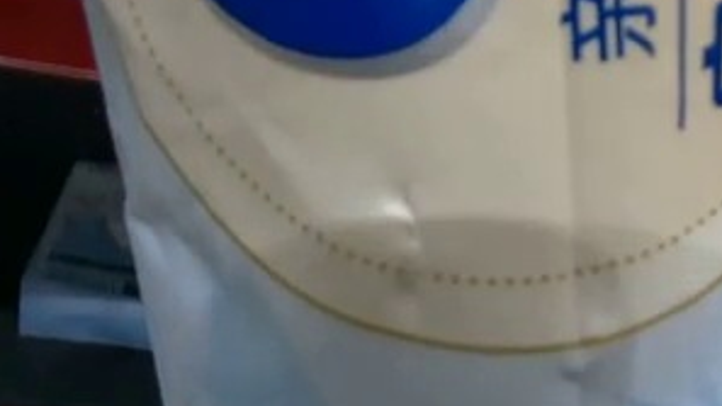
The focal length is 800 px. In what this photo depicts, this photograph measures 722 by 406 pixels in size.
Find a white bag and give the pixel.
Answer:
(565, 285)

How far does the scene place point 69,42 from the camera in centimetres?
38.1

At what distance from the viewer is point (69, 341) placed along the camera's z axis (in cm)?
71.0

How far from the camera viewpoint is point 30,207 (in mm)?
774

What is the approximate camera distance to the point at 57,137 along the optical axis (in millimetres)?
821
